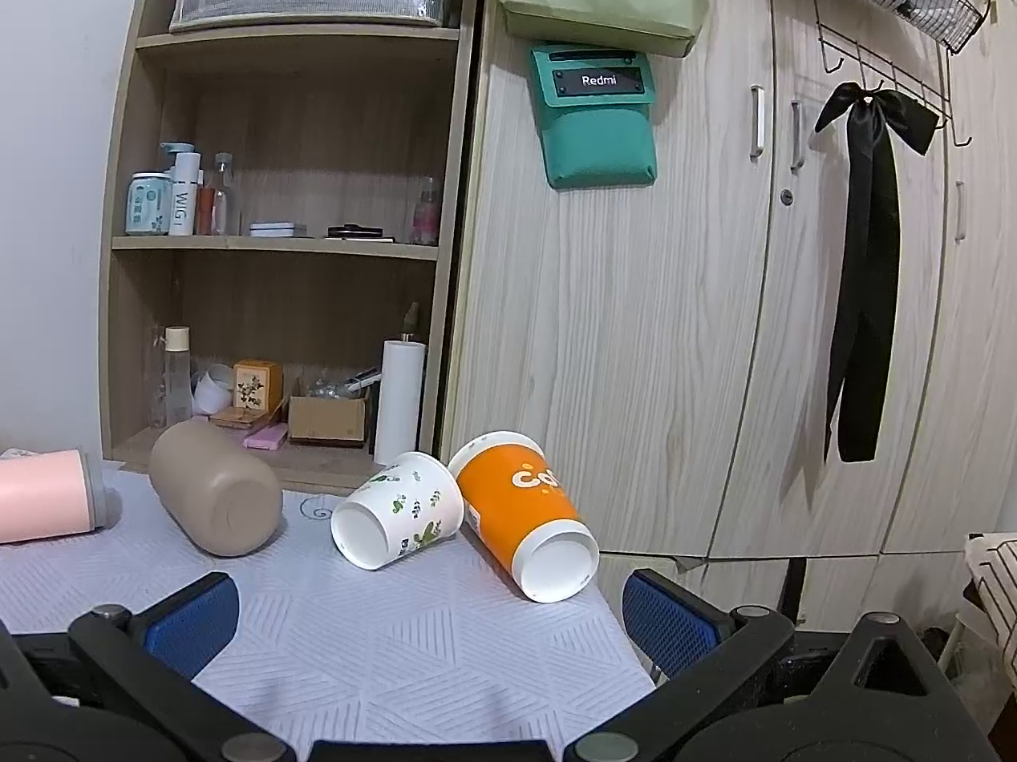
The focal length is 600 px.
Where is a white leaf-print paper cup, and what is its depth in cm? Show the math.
Location: (398, 510)
Edges: (333, 538), (456, 481)
Apparent size = √((456 − 333)² + (538 − 481)²) = 136 px
True size ≈ 10.0 cm
Depth = focal length × true size / apparent size = 600 × 10.0 / 136 = 44.1 cm
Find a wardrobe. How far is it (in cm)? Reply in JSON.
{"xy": [757, 286], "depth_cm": 66.9}
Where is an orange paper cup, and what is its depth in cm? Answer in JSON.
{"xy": [524, 515], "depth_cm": 40.8}
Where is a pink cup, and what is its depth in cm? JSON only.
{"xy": [31, 495], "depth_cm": 36.1}
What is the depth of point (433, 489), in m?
0.439
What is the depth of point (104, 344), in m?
0.773
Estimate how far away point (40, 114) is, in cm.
98.3
